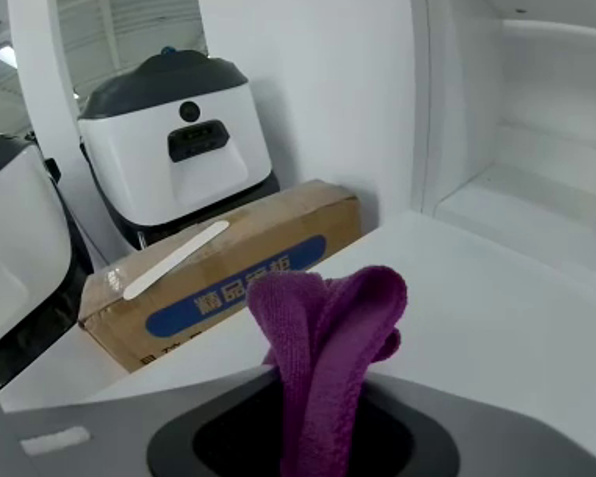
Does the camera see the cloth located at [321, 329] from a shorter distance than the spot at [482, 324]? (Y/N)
Y
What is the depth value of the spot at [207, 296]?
41.5 cm
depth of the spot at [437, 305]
13.8 cm
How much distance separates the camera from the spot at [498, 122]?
27.2 cm
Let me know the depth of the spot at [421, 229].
21.2 cm
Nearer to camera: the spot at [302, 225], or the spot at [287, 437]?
the spot at [287, 437]
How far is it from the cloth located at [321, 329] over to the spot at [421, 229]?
17.0 cm
